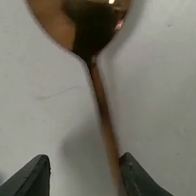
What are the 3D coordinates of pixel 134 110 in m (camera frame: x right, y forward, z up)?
(0.015, 0.152, -0.005)

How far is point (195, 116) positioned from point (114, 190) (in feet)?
0.173

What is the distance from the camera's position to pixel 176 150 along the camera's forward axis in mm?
157

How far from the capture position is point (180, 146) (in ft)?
0.512

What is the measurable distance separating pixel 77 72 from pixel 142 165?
50 millimetres

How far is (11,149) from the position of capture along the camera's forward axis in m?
0.171

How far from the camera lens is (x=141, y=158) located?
0.162 m

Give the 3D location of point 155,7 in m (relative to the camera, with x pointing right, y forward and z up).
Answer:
(0.020, 0.134, 0.032)

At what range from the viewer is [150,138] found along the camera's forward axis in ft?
0.514

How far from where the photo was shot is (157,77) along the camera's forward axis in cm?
14.5

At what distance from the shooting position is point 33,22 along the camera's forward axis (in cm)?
14.3

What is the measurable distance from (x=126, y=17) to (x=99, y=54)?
1.7 centimetres

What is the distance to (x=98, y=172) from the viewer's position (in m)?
0.169

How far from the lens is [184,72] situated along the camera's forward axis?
0.142 m

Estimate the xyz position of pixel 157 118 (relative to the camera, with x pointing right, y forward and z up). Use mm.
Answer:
(24, 152, -9)
